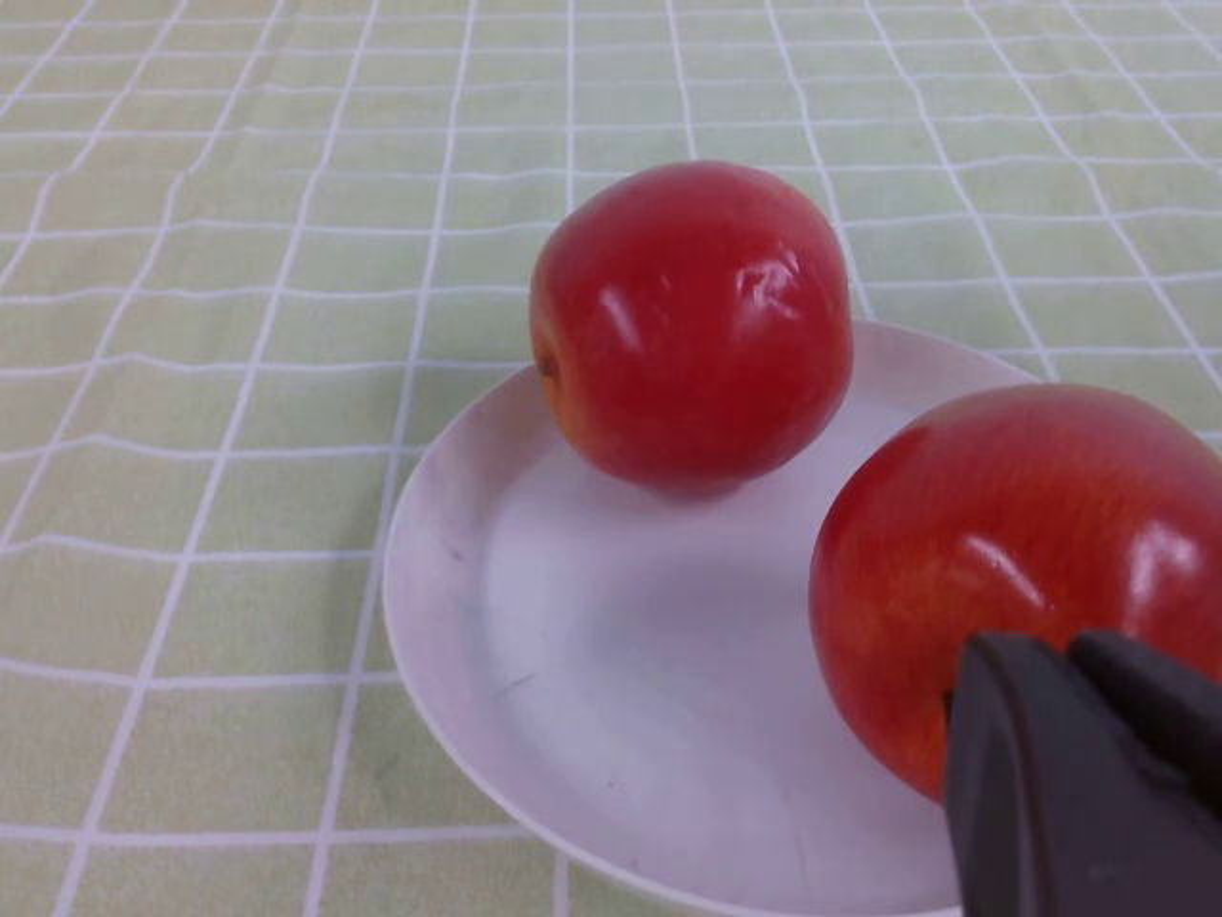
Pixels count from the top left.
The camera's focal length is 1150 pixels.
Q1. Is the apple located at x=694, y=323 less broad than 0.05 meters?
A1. No.

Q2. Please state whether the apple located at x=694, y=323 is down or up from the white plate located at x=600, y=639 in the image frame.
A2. Up.

